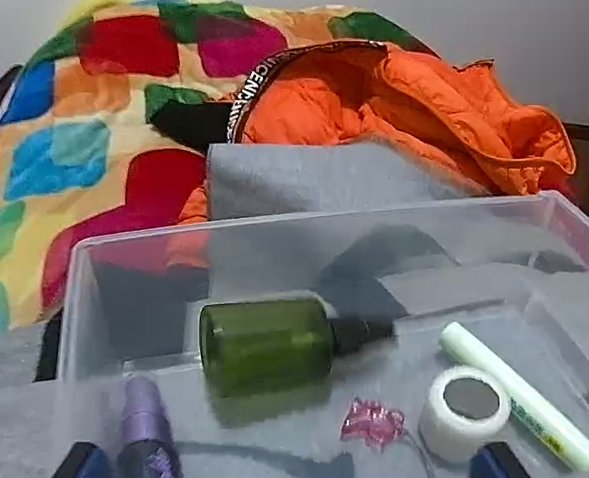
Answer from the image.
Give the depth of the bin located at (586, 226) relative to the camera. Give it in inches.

Roughly 9.6in.

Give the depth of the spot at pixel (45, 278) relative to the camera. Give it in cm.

Roughly 41.9cm.

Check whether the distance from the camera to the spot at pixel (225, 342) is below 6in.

Nope.

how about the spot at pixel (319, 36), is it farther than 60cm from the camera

Yep.

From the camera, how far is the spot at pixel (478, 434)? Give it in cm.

Roughly 19.2cm.

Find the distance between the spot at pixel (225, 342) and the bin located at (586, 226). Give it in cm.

Roughly 19.4cm.

